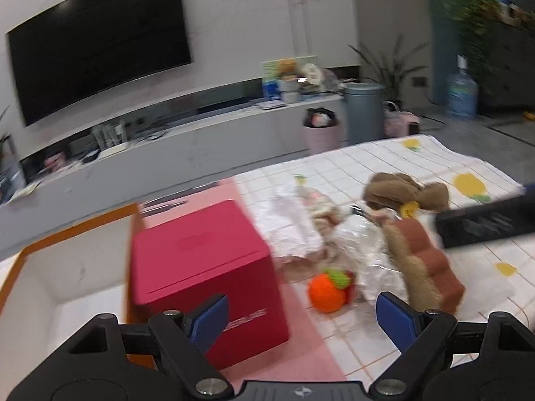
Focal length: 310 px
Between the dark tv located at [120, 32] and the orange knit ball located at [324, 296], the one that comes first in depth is the orange knit ball.
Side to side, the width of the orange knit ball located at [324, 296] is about 4.3 centimeters.
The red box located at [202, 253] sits 24.9 centimeters from the camera.
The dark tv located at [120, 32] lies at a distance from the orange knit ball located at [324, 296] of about 190.8 centimeters.
